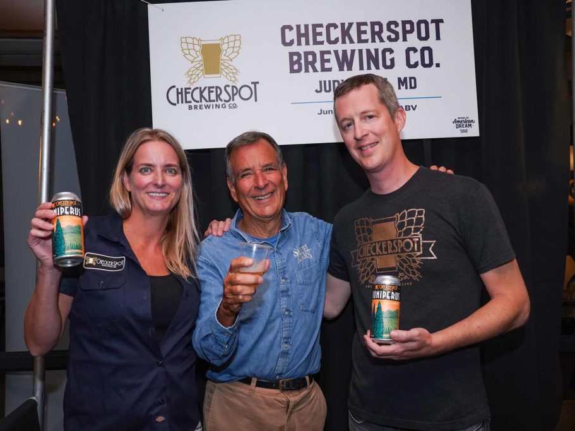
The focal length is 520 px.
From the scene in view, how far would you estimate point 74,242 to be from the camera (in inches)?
63.4

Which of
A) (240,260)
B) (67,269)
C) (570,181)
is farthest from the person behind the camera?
(570,181)

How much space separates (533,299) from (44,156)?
7.76 ft

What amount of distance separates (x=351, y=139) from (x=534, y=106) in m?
1.23

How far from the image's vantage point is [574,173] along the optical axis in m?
2.39

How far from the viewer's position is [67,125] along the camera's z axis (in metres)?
2.71

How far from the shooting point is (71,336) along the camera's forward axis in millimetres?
1908

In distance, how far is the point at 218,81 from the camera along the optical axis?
8.06 ft

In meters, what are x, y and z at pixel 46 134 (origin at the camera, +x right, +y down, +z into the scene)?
(-1.05, -0.35, 2.24)

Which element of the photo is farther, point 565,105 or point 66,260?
point 565,105

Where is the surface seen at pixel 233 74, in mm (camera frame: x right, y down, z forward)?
(-255, -673, 2461)

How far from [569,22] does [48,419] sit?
3.34 m

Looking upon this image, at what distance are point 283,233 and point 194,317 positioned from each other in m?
0.50

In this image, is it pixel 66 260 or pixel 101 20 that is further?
pixel 101 20

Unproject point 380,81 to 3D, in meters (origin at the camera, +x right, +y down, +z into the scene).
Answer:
(0.34, -0.50, 1.92)

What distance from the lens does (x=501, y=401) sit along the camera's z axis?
8.18 ft

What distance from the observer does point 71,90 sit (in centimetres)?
249

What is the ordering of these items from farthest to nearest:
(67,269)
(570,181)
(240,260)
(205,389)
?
(570,181)
(205,389)
(67,269)
(240,260)

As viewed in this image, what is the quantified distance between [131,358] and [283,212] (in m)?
0.86

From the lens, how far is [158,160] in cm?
199

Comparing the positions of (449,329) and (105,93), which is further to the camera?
(105,93)

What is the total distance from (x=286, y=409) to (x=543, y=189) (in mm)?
1646

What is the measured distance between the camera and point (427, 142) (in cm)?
253
